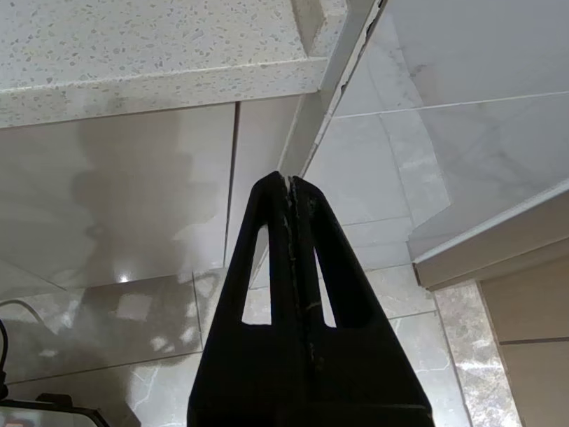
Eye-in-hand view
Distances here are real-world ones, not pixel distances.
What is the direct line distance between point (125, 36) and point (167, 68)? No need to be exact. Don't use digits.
Four centimetres
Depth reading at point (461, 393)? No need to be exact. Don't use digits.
Ninety-eight centimetres
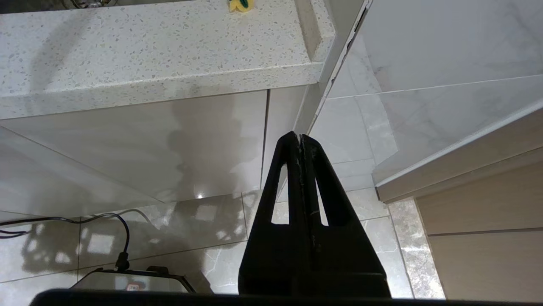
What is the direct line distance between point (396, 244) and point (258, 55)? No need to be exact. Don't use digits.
Ninety-one centimetres
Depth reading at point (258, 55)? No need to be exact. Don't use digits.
Twenty-seven centimetres
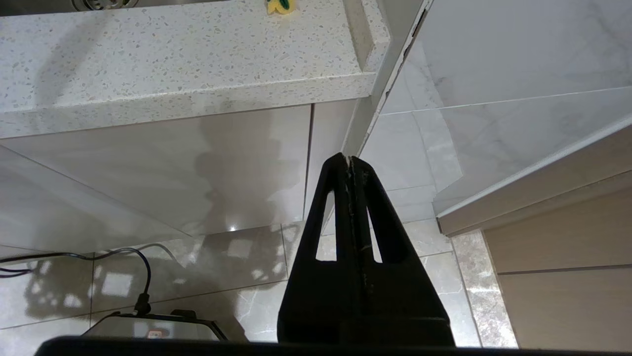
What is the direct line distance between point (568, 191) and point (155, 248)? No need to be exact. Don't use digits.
One hundred three centimetres
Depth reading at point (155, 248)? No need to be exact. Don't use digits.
Ninety-five centimetres
